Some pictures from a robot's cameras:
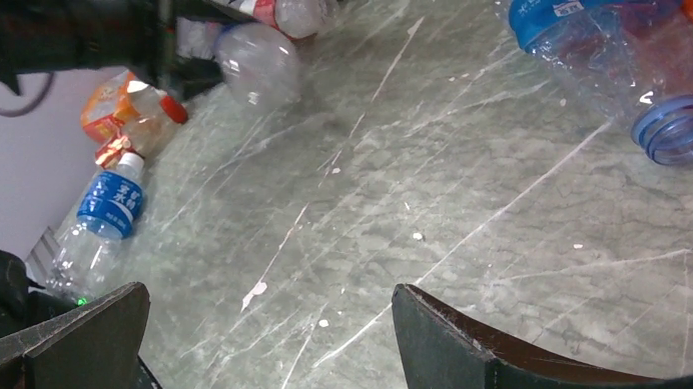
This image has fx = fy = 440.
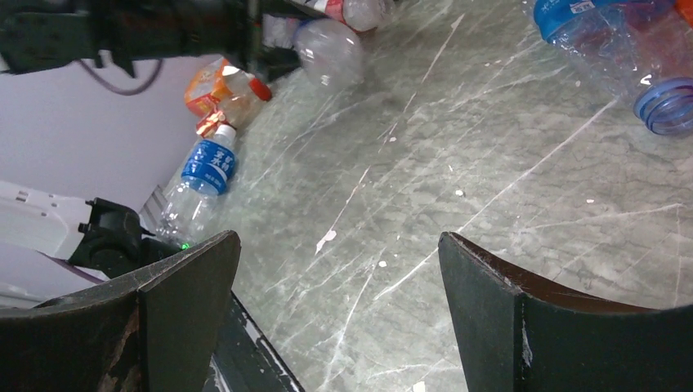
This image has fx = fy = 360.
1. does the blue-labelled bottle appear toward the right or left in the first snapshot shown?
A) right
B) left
B
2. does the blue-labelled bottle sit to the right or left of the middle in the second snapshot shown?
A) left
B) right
A
